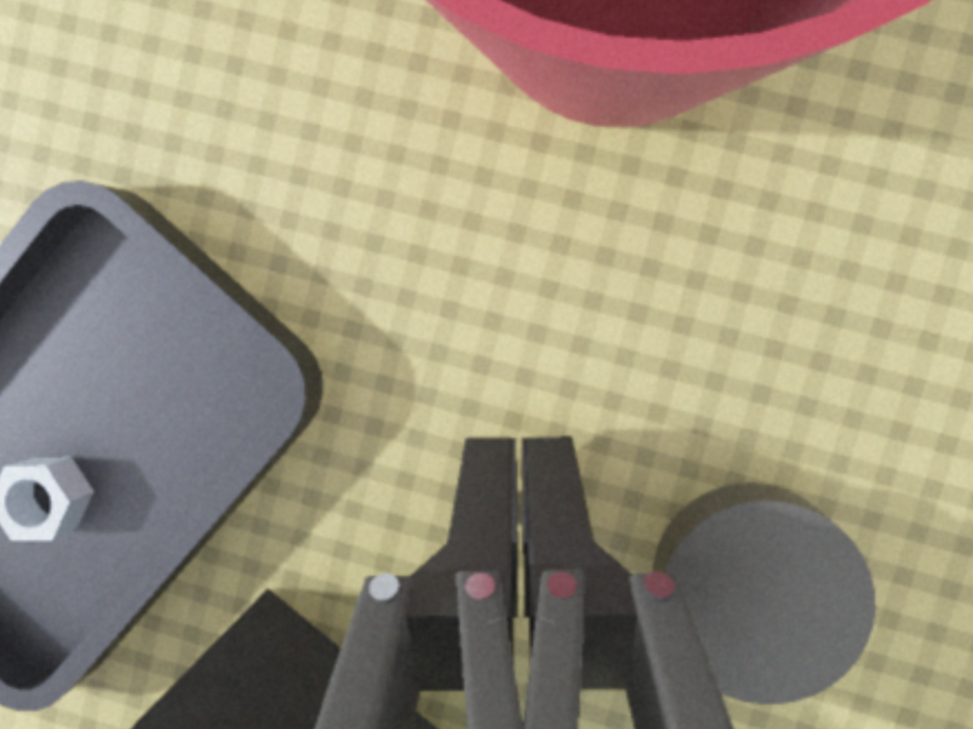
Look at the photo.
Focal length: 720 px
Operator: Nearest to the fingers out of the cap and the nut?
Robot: the cap
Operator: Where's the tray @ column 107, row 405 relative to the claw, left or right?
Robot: left
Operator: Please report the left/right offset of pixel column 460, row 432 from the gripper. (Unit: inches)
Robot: left: 0.5 in
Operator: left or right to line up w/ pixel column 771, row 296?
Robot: right
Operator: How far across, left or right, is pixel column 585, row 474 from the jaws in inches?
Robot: right: 0.6 in
